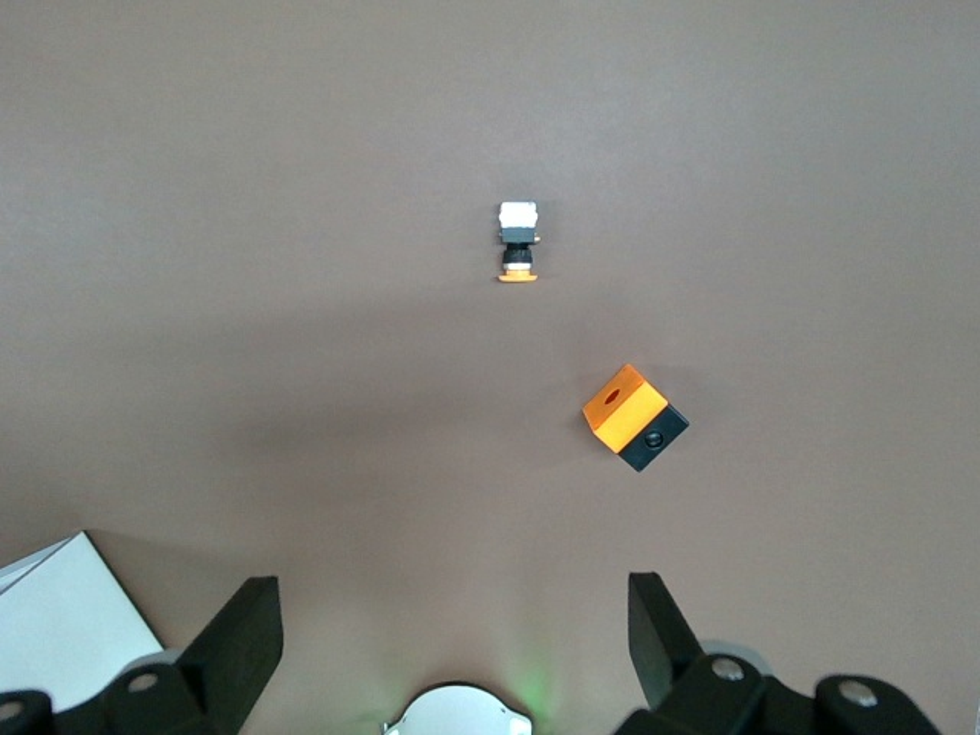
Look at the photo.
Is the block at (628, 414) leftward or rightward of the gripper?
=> right
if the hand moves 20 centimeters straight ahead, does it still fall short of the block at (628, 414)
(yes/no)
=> yes
